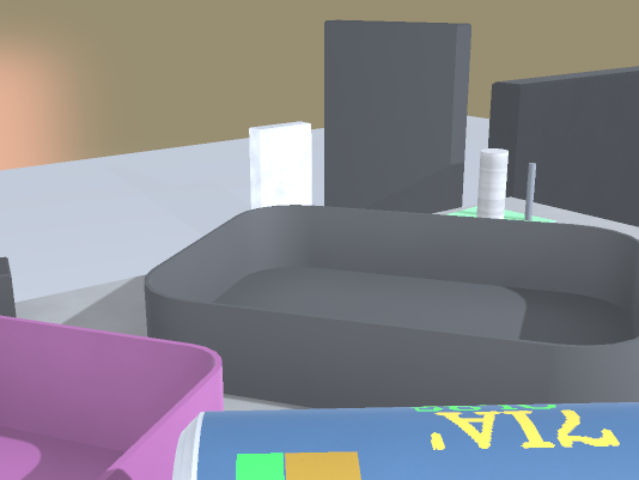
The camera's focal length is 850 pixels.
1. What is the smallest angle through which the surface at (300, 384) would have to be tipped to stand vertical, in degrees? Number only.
0
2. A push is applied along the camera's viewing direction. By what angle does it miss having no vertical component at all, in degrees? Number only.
16
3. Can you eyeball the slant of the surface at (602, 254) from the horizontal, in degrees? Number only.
90
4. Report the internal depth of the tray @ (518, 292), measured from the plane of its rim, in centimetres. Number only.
4
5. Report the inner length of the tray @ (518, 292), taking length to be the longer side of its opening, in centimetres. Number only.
20
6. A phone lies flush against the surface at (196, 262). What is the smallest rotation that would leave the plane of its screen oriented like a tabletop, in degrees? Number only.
90
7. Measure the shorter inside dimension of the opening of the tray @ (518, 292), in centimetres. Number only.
16
